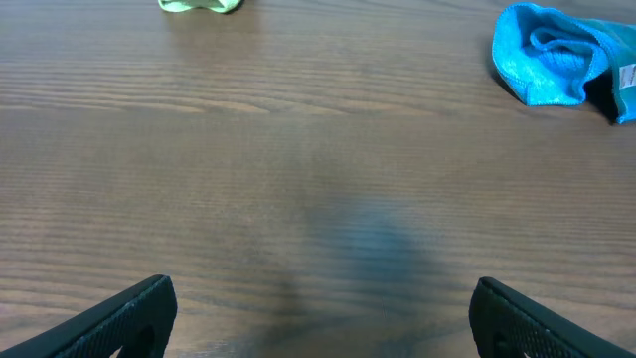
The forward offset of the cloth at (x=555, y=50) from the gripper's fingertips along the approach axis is 0.27 metres.
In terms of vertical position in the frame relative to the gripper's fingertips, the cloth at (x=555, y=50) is further up.
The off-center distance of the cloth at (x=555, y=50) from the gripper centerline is 0.23 metres to the right.
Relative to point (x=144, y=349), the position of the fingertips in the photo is higher.
